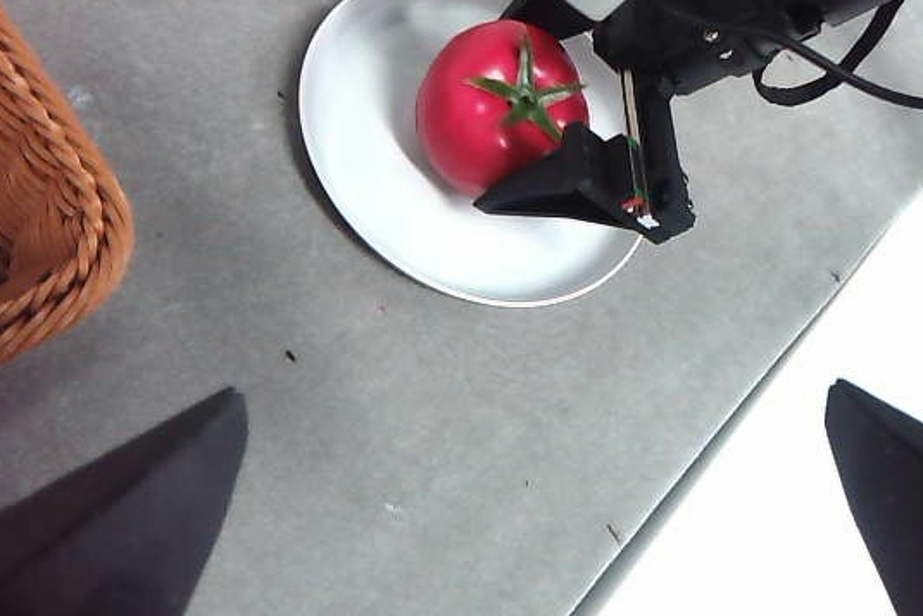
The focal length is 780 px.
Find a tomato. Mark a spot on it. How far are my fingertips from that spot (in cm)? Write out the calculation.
Where the fingertips would meet: pixel (545, 404), depth: about 12.3 cm
Tomato: pixel (501, 94), depth: about 33.6 cm
Ahead = object depth - fingertip depth = 33.6 - 12.3 = 21.3 cm
Right of the fingertips: about -1.7 cm
Down from the fingertips: about -8.2 cm
Distance = sqrt(ahead^2 + right^2 + down^2) = sqrt(21.3^2 + (-1.7)^2 + (-8.2)^2) = 22.9 cm
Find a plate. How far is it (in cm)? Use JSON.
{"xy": [375, 47], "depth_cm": 39.2}
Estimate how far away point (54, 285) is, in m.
0.235
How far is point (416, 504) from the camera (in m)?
0.315
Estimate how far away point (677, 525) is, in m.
0.361
